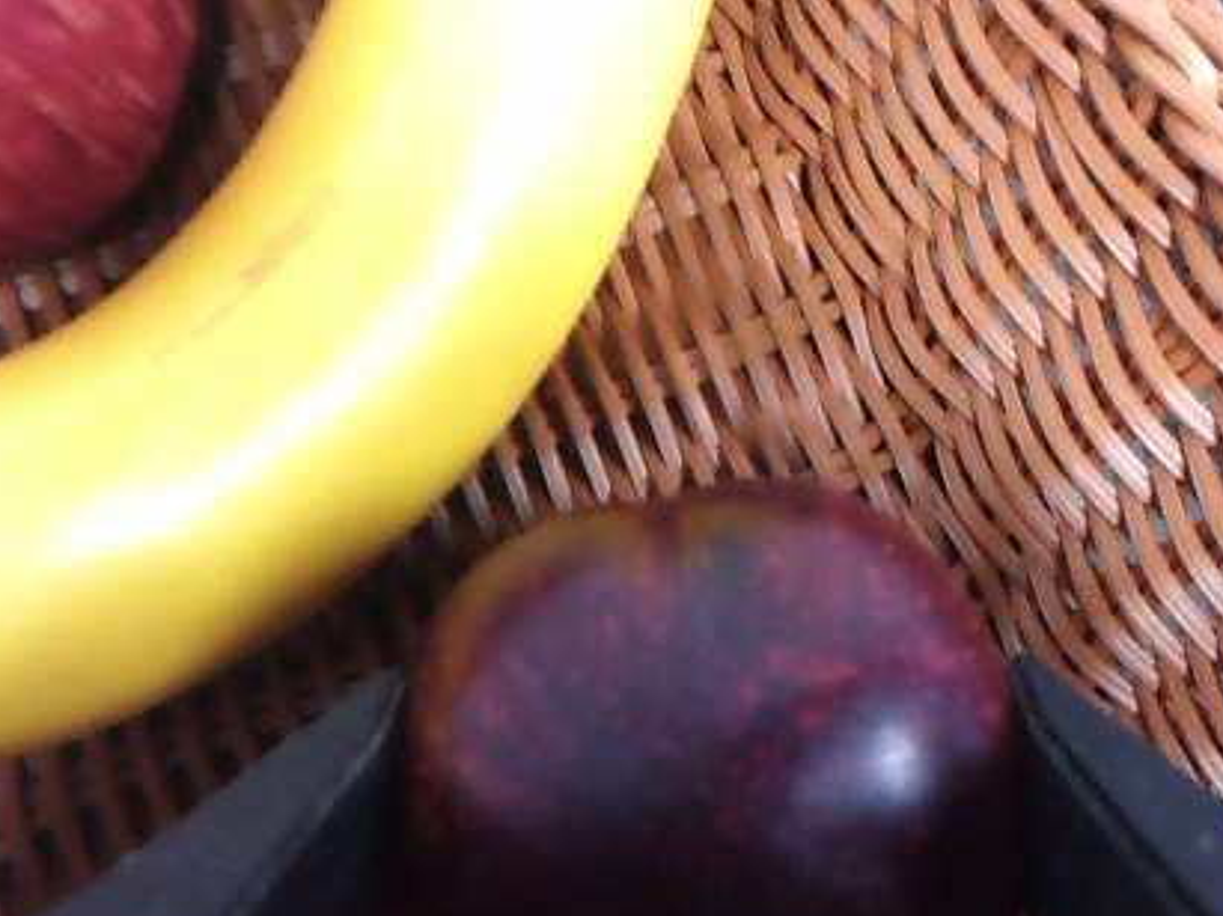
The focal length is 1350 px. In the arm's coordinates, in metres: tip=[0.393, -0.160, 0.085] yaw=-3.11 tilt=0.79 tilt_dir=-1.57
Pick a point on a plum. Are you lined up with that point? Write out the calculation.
Plum: pixel (712, 795)
Going straight down, the gripper lands at: (723, 703)
Gap right in the image ≈ -0.001 m
Gap up in the image ≈ -0.011 m
Image right, in the arm's axes = (cos(yaw), sin(yaw)) = (cos(-3.11), sin(-3.11)) = (-1.000, -0.032)
Image up, in the arm's axes = (-sin(yaw), cos(yaw)) = (0.032, -1.000)
Move = gap right × image right + gap up × image up = -0.001 × (-1.000, -0.032) + (-0.011) × (0.032, -1.000) = (0.001, 0.011) m
Goal = tip + move = (0.393, -0.160) + (0.001, 0.011) = (0.394, -0.149) m
Distance to move = √(0.001² + 0.011²) = 0.011 m
Lined up (within 0.02 m)? 0.011 < 0.02, so yes
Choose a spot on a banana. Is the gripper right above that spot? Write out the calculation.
Banana: pixel (278, 289)
Going straight down, the gripper lands at: (723, 703)
Gap right in the image ≈ -0.045 m
Gap up in the image ≈ 0.040 m
Image right, in the arm's axes = (cos(yaw), sin(yaw)) = (cos(-3.11), sin(-3.11)) = (-1.000, -0.032)
Image up, in the arm's axes = (-sin(yaw), cos(yaw)) = (0.032, -1.000)
Move = gap right × image right + gap up × image up = -0.045 × (-1.000, -0.032) + 0.040 × (0.032, -1.000) = (0.046, -0.039) m
Goal = tip + move = (0.393, -0.160) + (0.046, -0.039) = (0.439, -0.199) m
Distance to move = √(0.046² + (-0.039)²) = 0.060 m
Lined up (within 0.02 m)? 0.060 ≥ 0.02, so no
